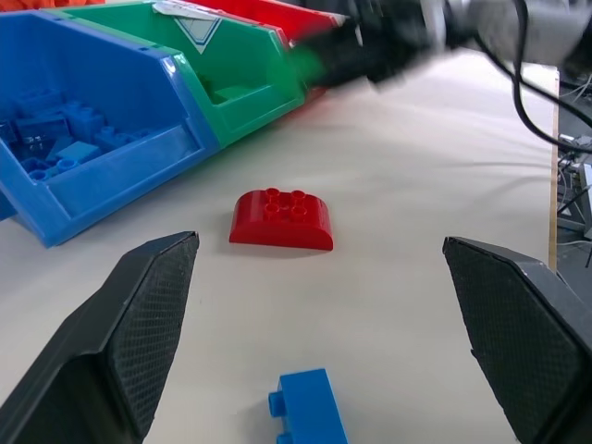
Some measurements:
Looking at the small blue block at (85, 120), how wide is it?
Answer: My estimate is 3.0 centimetres.
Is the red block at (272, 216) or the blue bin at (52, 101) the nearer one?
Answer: It's the red block.
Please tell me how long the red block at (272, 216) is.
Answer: 5.7 centimetres, roughly.
